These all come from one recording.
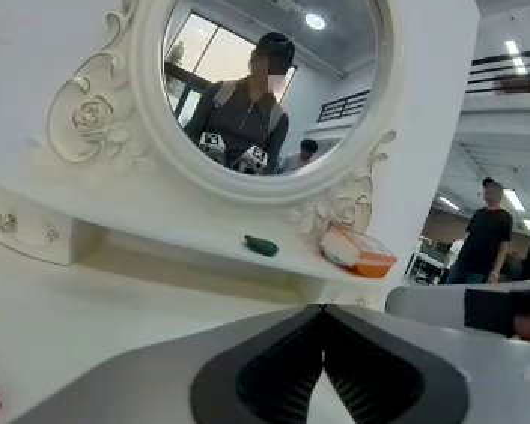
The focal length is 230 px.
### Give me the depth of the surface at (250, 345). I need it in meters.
Approx. 0.075 meters.

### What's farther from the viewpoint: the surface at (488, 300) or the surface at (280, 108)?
The surface at (280, 108).

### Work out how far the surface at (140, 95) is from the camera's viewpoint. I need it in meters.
Approx. 0.324 meters.

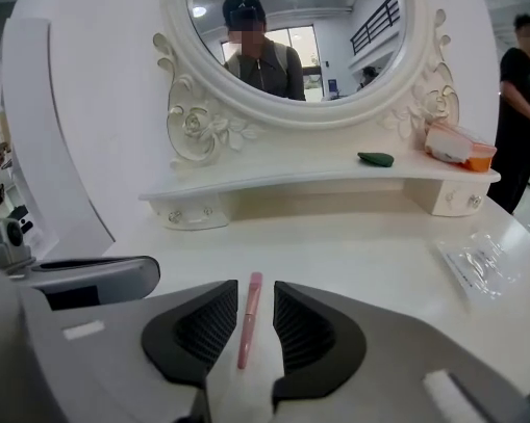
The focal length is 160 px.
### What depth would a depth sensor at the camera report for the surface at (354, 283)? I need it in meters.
Approx. 0.158 meters.

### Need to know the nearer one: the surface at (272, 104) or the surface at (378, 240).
The surface at (378, 240).

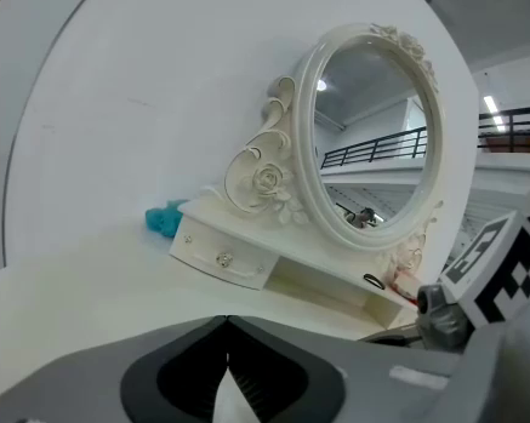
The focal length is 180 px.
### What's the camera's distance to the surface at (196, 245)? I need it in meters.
Approx. 0.260 meters.

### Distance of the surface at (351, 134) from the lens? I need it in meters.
Approx. 5.101 meters.

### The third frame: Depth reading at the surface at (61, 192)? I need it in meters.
Approx. 0.306 meters.

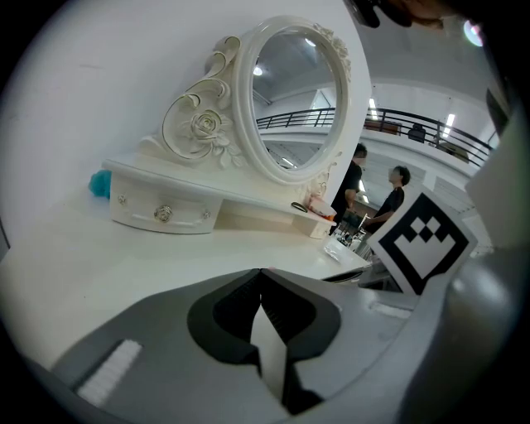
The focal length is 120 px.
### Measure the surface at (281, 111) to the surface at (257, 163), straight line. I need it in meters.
Approx. 5.463 meters.

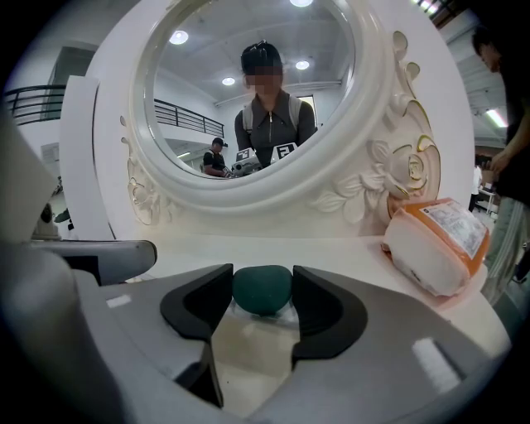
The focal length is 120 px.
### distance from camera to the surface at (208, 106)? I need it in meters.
Approx. 3.604 meters.

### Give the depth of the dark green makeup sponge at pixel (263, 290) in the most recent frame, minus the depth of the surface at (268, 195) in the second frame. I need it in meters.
-0.274 meters.

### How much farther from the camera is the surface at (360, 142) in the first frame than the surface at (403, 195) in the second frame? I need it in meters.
0.155 meters.

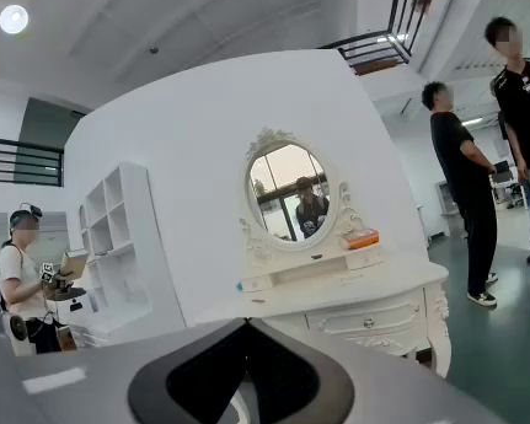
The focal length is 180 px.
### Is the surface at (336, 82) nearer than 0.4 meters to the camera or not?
No.

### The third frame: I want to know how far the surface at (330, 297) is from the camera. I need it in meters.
Approx. 0.446 meters.

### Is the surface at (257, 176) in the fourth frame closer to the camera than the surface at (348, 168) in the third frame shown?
Yes.

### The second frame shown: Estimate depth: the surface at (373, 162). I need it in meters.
Approx. 0.202 meters.

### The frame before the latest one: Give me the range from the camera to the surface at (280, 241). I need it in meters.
Approx. 0.184 meters.

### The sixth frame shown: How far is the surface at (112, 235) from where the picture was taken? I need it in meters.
Approx. 1.202 meters.

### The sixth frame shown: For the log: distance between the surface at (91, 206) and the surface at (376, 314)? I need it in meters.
Approx. 2.268 meters.

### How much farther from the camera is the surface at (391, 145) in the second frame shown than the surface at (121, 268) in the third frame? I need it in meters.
0.089 meters.

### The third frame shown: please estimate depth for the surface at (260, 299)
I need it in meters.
Approx. 0.279 meters.

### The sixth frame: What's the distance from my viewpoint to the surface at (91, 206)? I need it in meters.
Approx. 1.394 meters.

